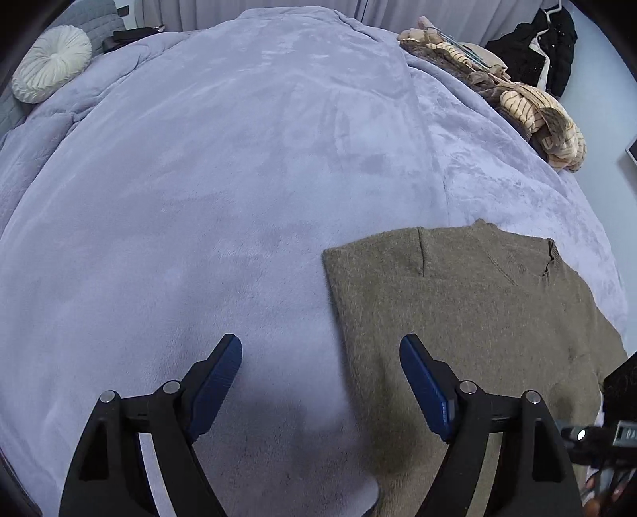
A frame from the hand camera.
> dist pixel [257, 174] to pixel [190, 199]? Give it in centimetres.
6.1
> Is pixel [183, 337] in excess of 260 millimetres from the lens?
no
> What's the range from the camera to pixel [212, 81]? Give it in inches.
9.8
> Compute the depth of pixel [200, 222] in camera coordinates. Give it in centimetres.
16.8
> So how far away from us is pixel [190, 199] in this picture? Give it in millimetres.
173
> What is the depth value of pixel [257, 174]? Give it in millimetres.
194
